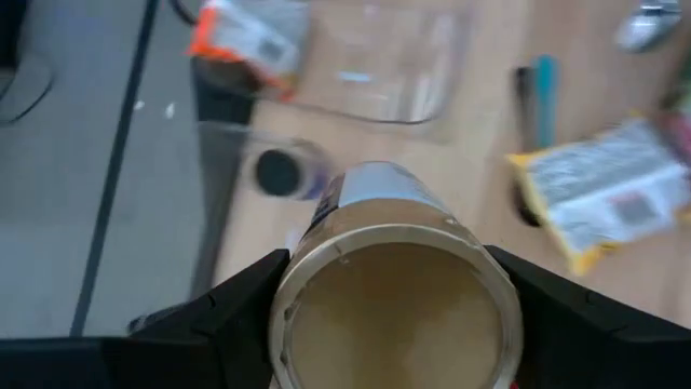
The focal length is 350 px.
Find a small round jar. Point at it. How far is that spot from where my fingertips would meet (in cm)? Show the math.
Where the fingertips would meet: at (380, 259), depth ≈ 11.0 cm
Small round jar: at (394, 313), depth ≈ 8.0 cm
Forward = object depth - fingertip depth = 8.0 - 11.0 = -3.0 cm
Right of the fingertips ≈ 0.0 cm
Down from the fingertips ≈ 0.7 cm
Straight-line distance = sqrt(forward^2 + right^2 + down^2) = sqrt((-3.0)^2 + 0.0^2 + 0.7^2) = 3.1 cm
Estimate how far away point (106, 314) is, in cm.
151.9
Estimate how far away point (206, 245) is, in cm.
45.7
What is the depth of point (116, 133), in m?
1.499
